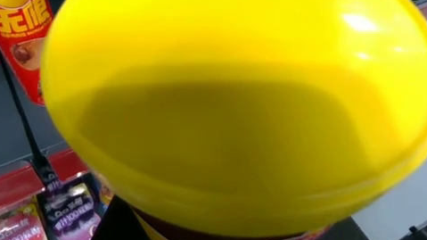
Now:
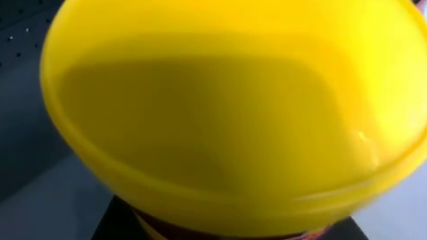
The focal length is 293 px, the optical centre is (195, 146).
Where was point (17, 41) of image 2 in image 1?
out of view
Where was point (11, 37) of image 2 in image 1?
out of view
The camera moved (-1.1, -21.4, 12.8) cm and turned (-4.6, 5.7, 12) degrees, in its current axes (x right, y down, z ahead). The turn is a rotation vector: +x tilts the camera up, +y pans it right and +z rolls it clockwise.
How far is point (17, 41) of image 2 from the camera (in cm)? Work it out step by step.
Match in image 1: out of view, so can't triangulate
Estimated depth ≈ 35.0 cm
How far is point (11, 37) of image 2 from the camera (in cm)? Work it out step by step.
Match in image 1: out of view, so can't triangulate
Estimated depth ≈ 34.3 cm
